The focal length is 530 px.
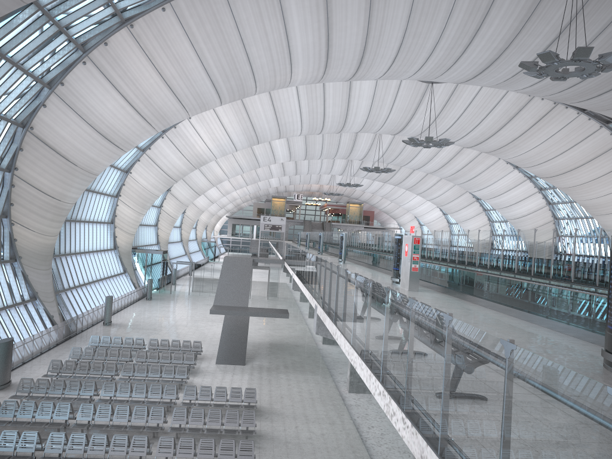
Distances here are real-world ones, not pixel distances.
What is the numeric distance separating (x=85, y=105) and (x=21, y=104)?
3010 millimetres

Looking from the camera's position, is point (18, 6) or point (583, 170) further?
point (583, 170)

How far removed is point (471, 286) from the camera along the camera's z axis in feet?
50.3

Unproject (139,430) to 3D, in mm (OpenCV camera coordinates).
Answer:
(-4970, 6005, 15825)

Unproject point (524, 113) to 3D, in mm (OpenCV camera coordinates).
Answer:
(18136, -9651, 44003)

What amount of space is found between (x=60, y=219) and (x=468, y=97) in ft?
104

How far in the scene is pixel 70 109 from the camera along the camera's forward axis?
25161 millimetres

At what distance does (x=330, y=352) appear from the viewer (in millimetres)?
30510

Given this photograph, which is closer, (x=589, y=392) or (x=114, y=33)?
(x=589, y=392)

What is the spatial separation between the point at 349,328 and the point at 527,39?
82.0ft

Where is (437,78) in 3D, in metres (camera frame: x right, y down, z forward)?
(8.32, -9.57, 33.59)

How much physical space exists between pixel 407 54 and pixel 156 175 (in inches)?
978

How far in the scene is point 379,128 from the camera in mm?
49306

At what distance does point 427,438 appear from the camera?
423cm

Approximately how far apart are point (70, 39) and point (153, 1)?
3821mm

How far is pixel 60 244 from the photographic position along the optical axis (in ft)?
111

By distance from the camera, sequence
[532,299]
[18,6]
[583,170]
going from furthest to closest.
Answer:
1. [583,170]
2. [18,6]
3. [532,299]

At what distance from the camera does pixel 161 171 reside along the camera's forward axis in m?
45.1

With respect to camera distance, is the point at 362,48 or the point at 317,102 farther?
the point at 317,102

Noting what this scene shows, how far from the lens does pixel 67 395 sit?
19.7 m

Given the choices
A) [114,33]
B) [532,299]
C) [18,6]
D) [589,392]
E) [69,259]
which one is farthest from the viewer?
[69,259]

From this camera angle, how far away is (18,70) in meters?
21.3

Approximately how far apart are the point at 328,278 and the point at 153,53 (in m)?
18.2
